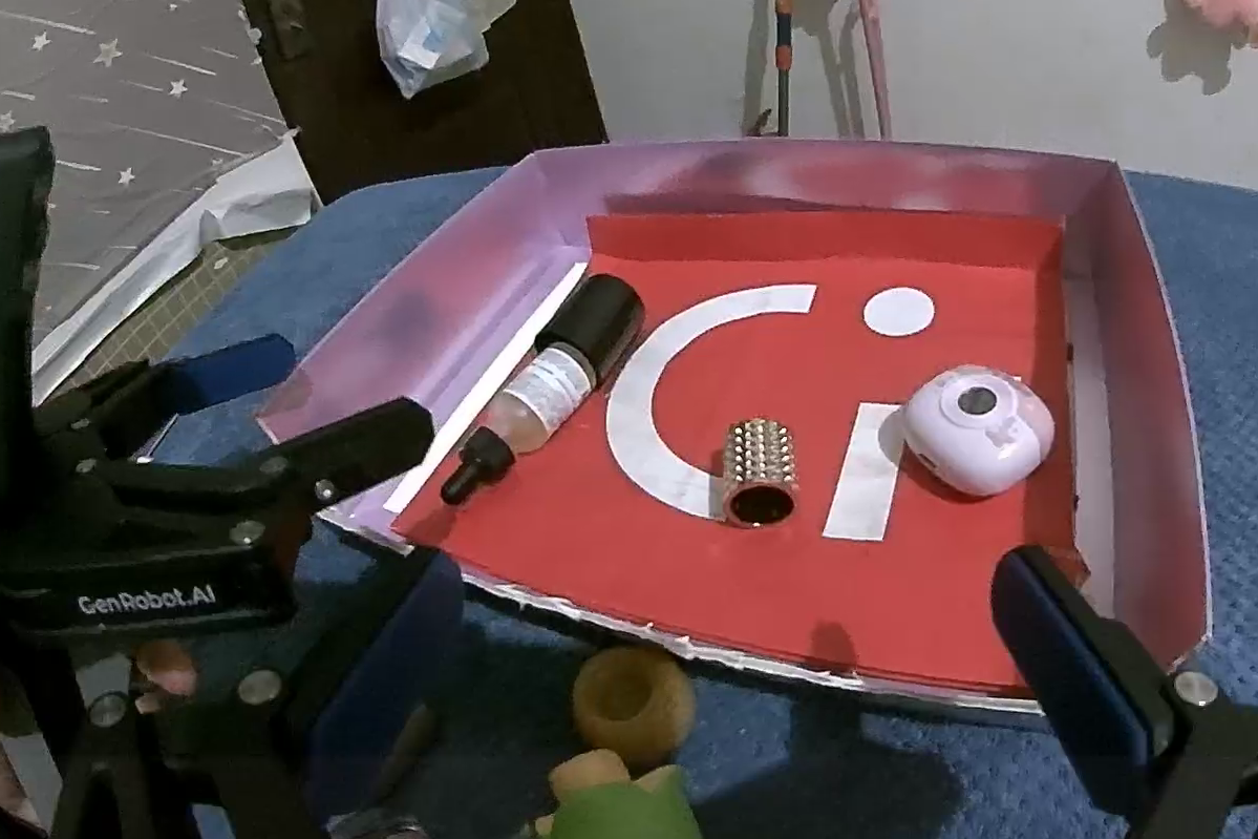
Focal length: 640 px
To be placed on the pink-walled tray near 1144,312, does the studded gold cylinder have to go down or up in the frame?
up
Which direction, right or left, would a robot push the dropper bottle to get it to the white-pink round gadget?
right
Versus the pink-walled tray near 1144,312, is the studded gold cylinder further right or further left in the image?
left
Does the studded gold cylinder measure over 1 centimetre across?
yes
